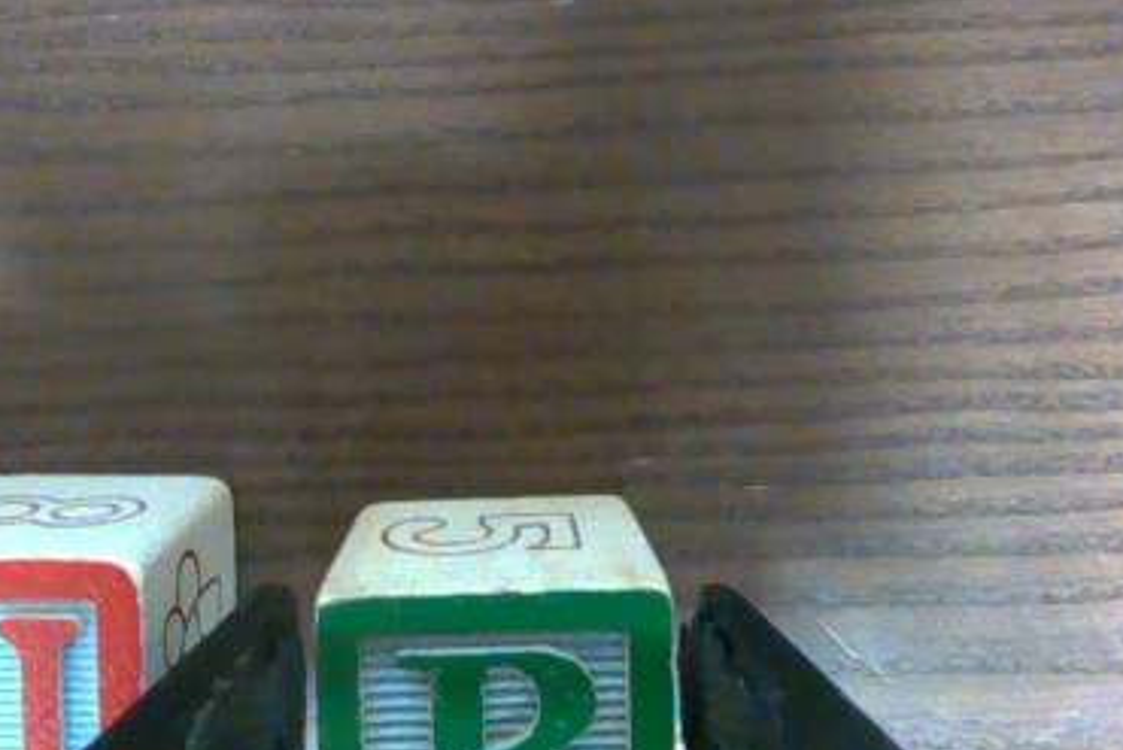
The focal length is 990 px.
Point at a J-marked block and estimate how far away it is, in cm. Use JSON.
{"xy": [493, 608], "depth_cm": 7.8}
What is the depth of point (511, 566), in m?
0.09
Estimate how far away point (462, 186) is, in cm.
10.9
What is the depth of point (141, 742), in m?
0.07
